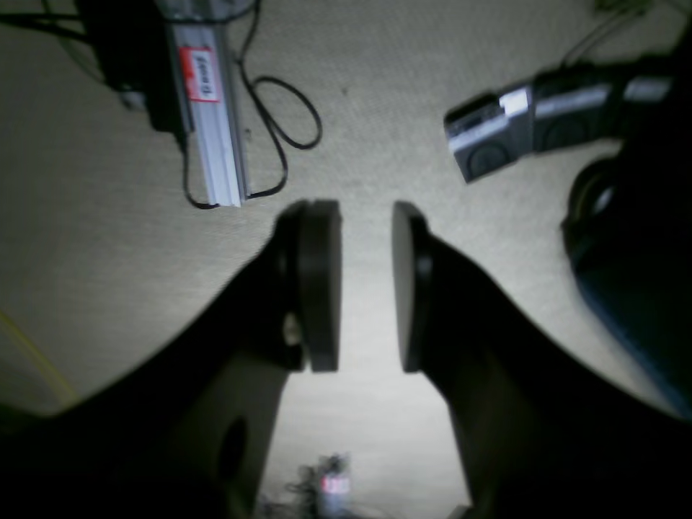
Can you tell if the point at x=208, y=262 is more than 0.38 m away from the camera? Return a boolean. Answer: True
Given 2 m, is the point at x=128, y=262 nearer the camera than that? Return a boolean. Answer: True
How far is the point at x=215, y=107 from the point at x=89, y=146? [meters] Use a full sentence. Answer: The segment joining the point at x=215, y=107 and the point at x=89, y=146 has a length of 0.380 m.
